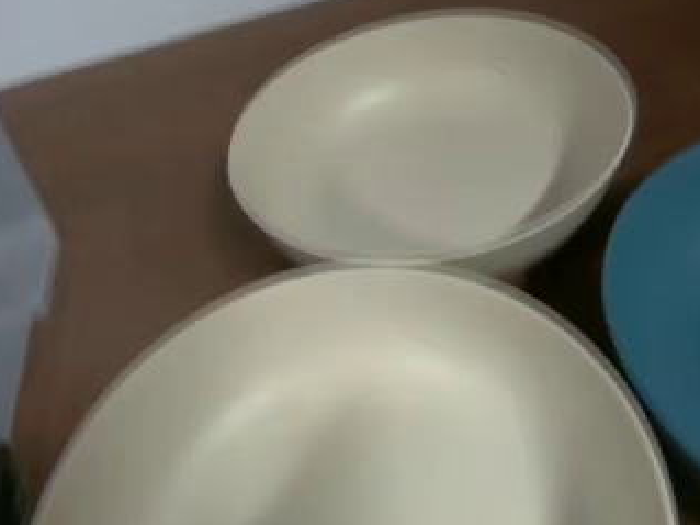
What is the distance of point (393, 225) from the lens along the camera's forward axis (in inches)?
14.73

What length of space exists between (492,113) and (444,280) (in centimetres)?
17.3

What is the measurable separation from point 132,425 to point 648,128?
0.306m

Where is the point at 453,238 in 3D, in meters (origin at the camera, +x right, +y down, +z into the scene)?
(0.052, -0.013, 0.360)

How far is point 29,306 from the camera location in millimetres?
376

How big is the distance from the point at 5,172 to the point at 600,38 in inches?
14.68

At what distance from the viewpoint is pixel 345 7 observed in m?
0.561

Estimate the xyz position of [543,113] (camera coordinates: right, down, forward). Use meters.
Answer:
(0.108, -0.084, 0.393)

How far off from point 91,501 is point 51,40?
1.424 ft

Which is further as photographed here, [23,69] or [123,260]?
[23,69]

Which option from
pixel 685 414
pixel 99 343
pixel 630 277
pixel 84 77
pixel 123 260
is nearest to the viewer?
pixel 685 414

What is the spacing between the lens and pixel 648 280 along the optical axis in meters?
0.290

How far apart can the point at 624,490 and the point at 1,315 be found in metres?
0.284

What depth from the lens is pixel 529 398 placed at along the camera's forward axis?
270 mm

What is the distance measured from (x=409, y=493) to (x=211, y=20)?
444mm

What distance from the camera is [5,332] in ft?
1.148

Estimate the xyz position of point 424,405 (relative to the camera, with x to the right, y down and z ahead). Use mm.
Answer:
(30, 57, 292)

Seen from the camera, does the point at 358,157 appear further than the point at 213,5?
No

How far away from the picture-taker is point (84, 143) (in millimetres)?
494

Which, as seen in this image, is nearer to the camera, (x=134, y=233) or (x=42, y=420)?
(x=42, y=420)

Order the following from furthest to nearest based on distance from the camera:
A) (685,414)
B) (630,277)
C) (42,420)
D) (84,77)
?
(84,77), (42,420), (630,277), (685,414)

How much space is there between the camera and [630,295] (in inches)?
10.88

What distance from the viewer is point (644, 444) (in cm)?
22.6
